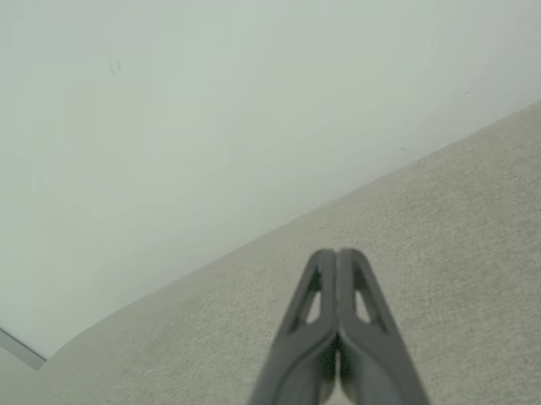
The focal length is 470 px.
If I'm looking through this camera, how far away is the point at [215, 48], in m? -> 0.635 metres.
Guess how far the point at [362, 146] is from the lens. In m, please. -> 0.652 metres.
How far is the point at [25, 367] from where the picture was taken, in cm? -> 114.1 centimetres.
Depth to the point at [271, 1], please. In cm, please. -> 58.6 centimetres.
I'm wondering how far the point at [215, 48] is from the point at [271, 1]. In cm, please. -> 9.7 centimetres.
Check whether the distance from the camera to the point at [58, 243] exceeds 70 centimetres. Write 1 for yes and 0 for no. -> 1
